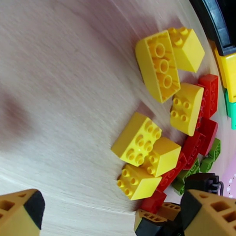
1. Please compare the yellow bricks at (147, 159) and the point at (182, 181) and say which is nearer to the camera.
the yellow bricks at (147, 159)
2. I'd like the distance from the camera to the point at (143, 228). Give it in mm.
198 millimeters
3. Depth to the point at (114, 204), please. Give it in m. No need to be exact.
0.21 meters
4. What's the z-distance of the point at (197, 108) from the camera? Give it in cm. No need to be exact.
18 centimeters
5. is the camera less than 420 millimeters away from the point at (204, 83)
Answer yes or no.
yes
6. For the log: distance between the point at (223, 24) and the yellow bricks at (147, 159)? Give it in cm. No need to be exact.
21 centimeters
